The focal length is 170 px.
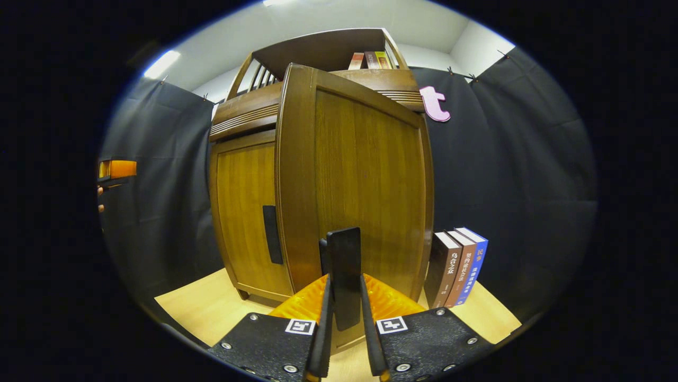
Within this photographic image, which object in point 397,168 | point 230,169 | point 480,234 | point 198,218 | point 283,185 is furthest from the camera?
point 198,218

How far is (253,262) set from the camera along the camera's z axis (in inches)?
15.59

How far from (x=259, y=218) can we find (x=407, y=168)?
343 millimetres

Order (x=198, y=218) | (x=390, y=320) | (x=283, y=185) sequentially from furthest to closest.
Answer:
(x=198, y=218), (x=283, y=185), (x=390, y=320)

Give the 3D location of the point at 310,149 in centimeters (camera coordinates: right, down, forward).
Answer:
(-3.0, -5.0, 15.8)

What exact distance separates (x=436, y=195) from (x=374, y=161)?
674 mm

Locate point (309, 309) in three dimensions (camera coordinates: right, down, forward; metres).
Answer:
(-0.021, 0.084, 0.086)

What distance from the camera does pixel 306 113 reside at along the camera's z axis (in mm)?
152

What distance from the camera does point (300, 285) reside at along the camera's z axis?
0.146 m

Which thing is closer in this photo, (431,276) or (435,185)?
(431,276)

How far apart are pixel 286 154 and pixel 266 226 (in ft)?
0.865

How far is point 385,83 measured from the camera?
29.4cm

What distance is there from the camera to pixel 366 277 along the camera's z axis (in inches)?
5.30

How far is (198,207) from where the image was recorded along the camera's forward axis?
861 mm

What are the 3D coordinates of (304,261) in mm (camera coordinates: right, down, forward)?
(-35, 74, 153)

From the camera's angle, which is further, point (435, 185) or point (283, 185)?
point (435, 185)

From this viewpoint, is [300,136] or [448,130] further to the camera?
[448,130]

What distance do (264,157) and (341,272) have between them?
1.102ft

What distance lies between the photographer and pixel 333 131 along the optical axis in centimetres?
17.9

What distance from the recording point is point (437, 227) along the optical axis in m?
0.744

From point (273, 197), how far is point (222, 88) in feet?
5.120

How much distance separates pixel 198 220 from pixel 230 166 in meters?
0.872

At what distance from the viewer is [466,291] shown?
33.0 centimetres
